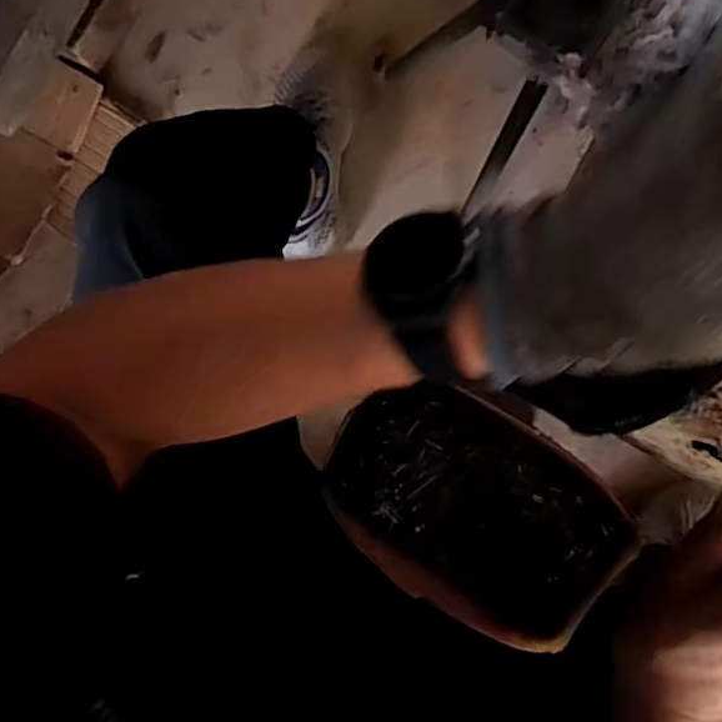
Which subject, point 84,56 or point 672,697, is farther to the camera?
point 84,56

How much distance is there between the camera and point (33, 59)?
794mm

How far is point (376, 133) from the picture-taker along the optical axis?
3.021ft

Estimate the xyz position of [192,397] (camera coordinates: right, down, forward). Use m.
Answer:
(-0.076, 0.017, 0.314)

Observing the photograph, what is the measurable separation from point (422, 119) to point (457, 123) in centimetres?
4.9

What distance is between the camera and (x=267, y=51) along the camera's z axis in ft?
3.173

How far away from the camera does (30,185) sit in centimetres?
100.9

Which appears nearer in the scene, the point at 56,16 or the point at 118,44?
the point at 56,16

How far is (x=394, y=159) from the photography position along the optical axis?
0.920 m

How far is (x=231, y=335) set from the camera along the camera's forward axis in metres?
0.315

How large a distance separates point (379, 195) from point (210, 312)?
0.654 m

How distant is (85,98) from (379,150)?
1.331 ft

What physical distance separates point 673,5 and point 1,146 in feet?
2.877

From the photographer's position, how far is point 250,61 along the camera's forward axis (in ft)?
3.153

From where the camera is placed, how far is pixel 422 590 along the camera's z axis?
0.476 m

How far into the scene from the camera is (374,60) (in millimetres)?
901

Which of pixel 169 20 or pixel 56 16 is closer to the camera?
pixel 56 16

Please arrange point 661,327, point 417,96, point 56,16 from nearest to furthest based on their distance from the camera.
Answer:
point 661,327, point 56,16, point 417,96

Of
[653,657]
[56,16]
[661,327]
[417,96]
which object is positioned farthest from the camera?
[417,96]

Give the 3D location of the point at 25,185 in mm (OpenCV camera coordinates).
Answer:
(-486, -254, 1007)

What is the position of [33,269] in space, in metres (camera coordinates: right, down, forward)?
(-0.462, -0.129, 0.978)

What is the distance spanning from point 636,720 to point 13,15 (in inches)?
34.73

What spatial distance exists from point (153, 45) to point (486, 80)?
462 millimetres
